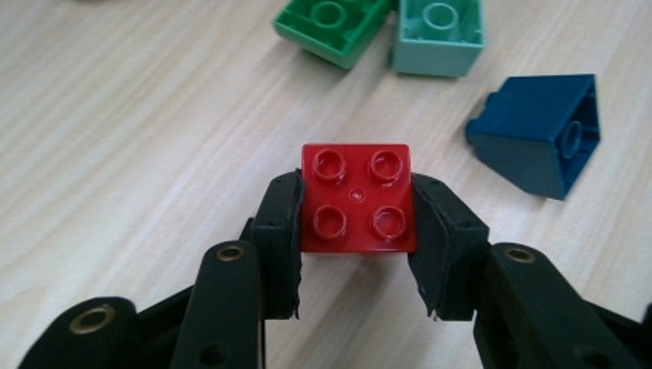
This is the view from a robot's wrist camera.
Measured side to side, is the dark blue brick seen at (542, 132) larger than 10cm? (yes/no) no
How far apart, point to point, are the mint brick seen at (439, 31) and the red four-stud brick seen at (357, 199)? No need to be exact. 8cm
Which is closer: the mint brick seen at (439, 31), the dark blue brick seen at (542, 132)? the dark blue brick
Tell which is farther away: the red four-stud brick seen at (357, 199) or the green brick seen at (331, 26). the green brick
